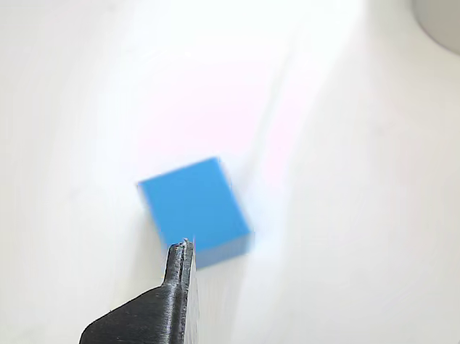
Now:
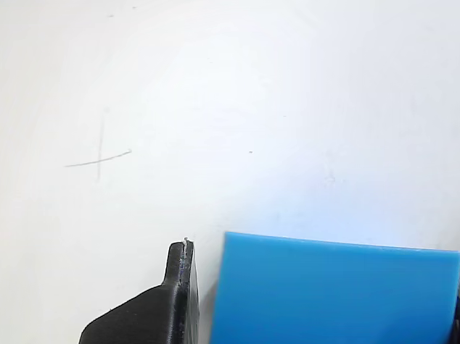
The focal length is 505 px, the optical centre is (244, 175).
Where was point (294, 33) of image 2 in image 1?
[138, 116]
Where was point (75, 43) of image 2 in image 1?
[43, 146]
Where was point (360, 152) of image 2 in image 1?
[178, 155]
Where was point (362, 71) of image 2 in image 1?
[170, 122]
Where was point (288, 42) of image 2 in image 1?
[136, 120]
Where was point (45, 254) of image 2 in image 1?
[58, 240]
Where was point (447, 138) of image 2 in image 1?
[215, 137]
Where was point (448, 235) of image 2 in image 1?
[227, 176]
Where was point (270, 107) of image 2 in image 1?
[136, 150]
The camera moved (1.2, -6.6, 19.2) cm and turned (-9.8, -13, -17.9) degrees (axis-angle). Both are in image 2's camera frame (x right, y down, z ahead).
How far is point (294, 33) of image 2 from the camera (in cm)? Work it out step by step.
Match in image 1: (138, 116)
Lens distortion: too large to triangulate
Depth by eye ~ 15.6 cm
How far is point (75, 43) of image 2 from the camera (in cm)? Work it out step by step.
Match in image 1: (43, 146)
Lens distortion: too large to triangulate
Depth by eye ~ 16.2 cm
